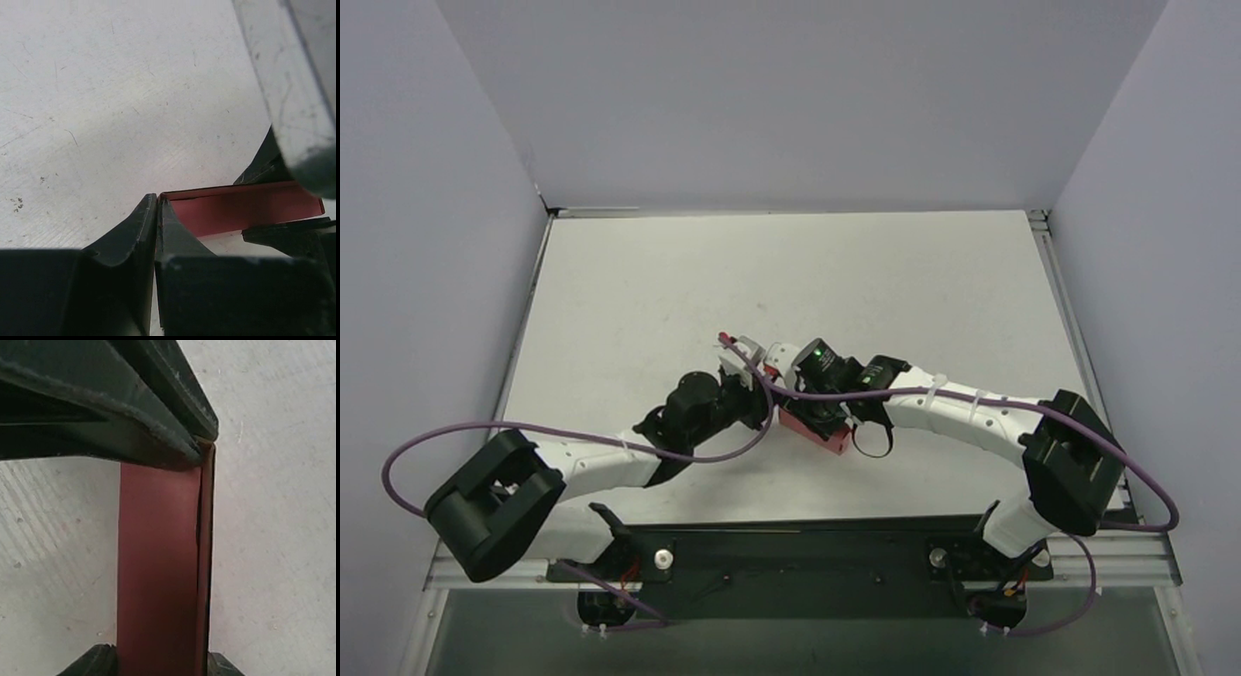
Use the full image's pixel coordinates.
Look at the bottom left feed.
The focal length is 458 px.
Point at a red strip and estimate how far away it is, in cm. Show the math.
Position in the image: (159, 556)
Endpoints: (117, 607), (206, 610)
Span in pixels = √((206 - 117)² + (610 - 607)²) = 89 px
Actual span ≈ 2.6 cm
Depth = focal length · actual span / span in pixels = 458 · 2.6 / 89 = 13.4 cm
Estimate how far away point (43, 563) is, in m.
0.20
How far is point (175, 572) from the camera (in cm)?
13.1
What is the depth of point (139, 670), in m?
0.13
